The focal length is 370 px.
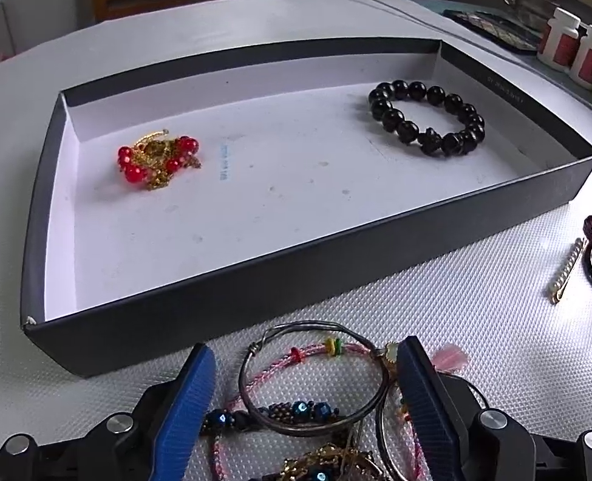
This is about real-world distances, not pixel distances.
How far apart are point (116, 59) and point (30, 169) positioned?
0.584 feet

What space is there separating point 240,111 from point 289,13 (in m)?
0.281

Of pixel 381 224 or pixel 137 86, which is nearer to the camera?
pixel 381 224

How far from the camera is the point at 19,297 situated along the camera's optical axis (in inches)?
5.46

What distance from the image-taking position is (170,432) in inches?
2.96

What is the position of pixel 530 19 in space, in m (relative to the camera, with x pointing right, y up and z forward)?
(0.497, 0.482, 0.581)

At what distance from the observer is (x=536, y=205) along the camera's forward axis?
17.3 cm

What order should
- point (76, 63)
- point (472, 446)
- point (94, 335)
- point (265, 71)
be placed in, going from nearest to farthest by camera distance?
1. point (472, 446)
2. point (94, 335)
3. point (265, 71)
4. point (76, 63)

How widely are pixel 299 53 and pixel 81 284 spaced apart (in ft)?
0.658

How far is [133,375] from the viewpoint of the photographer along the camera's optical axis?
4.78 inches

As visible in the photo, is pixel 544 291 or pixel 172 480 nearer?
pixel 172 480

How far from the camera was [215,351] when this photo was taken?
0.130 m

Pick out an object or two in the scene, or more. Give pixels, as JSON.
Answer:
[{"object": "black bead bracelet", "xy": [426, 119]}]

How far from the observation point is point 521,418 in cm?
11.3

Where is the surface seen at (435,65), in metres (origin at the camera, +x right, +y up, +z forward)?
(0.119, 0.153, 0.283)

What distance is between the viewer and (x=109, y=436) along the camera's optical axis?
67mm

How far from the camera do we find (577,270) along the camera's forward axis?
163 mm

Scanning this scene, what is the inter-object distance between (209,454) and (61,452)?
0.172 ft
